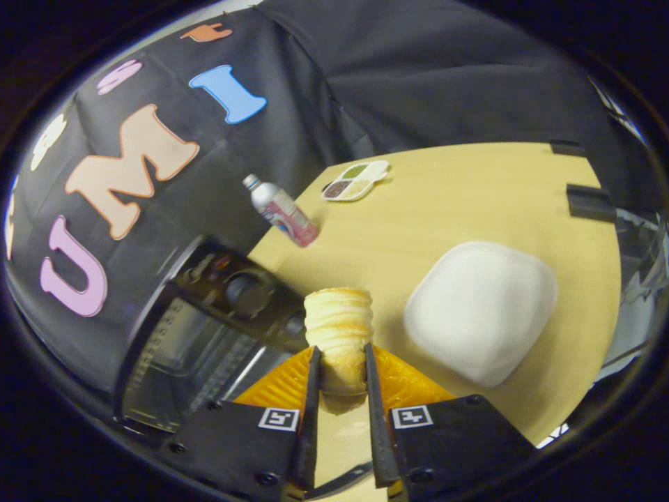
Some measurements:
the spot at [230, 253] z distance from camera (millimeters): 163
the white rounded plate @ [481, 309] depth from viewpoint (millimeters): 176
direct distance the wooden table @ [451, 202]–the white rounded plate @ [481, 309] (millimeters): 208
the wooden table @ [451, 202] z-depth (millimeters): 314
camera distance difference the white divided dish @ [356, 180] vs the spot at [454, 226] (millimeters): 267
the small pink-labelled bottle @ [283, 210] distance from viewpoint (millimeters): 428
